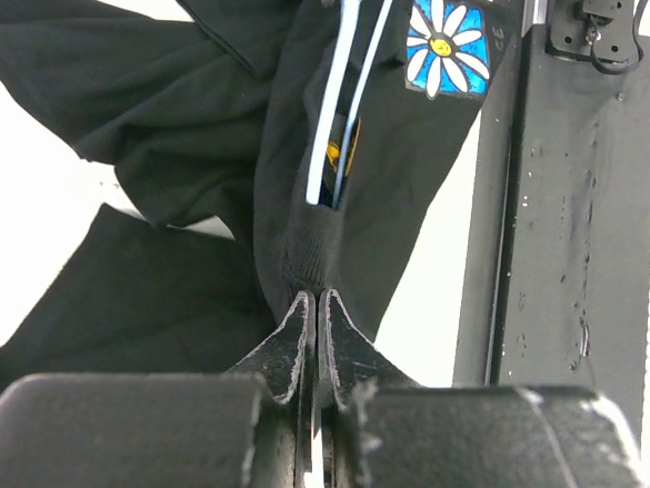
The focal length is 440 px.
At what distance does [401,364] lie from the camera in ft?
1.074

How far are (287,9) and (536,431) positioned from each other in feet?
1.205

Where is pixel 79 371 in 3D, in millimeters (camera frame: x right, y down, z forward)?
(-166, 86, 291)

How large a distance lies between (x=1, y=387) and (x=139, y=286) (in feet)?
0.350

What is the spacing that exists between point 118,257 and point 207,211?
3.20 inches

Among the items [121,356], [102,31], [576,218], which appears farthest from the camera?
[576,218]

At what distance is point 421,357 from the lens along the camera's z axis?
0.329 metres

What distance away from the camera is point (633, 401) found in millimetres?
330

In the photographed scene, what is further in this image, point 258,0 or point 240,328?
point 258,0

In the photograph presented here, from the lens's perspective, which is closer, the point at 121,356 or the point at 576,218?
the point at 121,356

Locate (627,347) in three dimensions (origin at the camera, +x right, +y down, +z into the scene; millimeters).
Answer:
(234, 80, 335)

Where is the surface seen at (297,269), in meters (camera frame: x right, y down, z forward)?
(-0.009, 0.009, 0.147)

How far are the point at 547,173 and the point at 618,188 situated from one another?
0.194ft

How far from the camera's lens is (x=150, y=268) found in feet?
1.027

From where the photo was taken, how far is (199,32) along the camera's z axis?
1.085 ft

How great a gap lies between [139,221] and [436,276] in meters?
0.226

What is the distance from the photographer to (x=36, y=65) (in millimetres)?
302

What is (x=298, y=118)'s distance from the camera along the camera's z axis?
275 mm

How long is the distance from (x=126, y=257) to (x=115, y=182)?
60mm

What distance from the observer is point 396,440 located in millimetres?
32

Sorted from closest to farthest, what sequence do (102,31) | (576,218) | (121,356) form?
(121,356) → (102,31) → (576,218)

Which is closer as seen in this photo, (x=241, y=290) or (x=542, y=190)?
(x=241, y=290)

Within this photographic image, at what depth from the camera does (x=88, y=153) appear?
285mm
